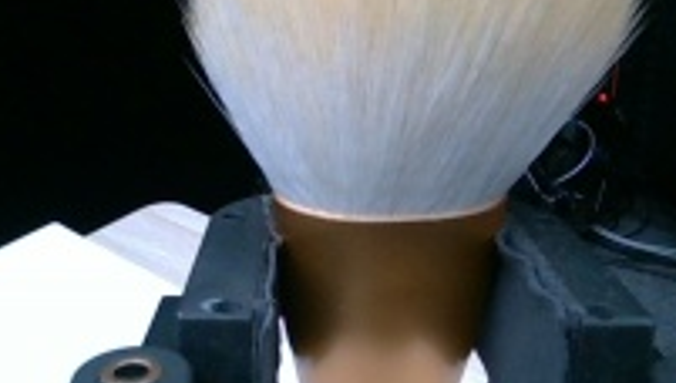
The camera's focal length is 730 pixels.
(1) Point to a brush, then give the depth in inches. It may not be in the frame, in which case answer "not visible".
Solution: (405,82), 2.8 inches
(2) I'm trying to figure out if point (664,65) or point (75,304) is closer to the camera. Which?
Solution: Point (75,304)
